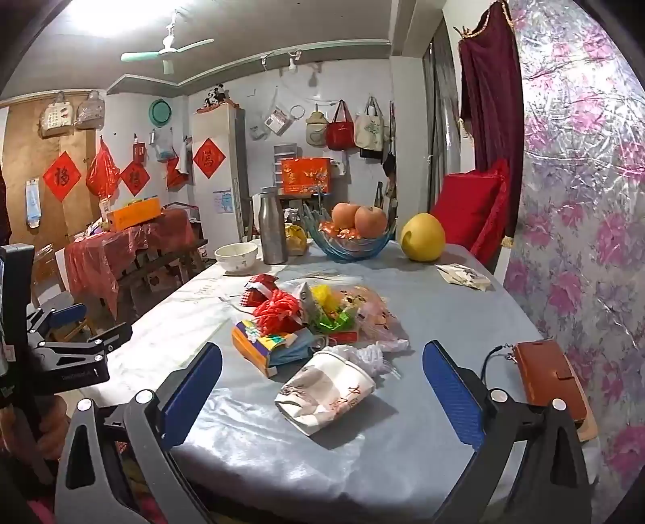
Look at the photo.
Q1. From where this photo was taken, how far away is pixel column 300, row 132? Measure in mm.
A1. 2306 mm.

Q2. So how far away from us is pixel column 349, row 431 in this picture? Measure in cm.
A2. 22.1 cm.

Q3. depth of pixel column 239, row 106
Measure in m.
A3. 2.258 m.

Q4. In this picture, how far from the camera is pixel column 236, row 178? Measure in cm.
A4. 237.8 cm.

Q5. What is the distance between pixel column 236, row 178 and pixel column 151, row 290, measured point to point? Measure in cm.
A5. 145.4 cm.

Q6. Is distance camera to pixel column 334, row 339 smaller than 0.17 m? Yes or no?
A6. No.

